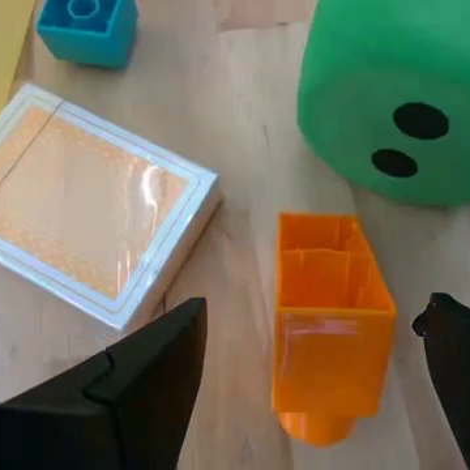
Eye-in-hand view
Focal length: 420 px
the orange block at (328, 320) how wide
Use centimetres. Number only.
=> 3.1
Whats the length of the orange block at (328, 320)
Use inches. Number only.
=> 3.0
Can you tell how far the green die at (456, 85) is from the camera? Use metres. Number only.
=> 0.111
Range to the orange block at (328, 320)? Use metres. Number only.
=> 0.108
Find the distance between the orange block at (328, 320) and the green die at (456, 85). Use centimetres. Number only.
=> 7.0
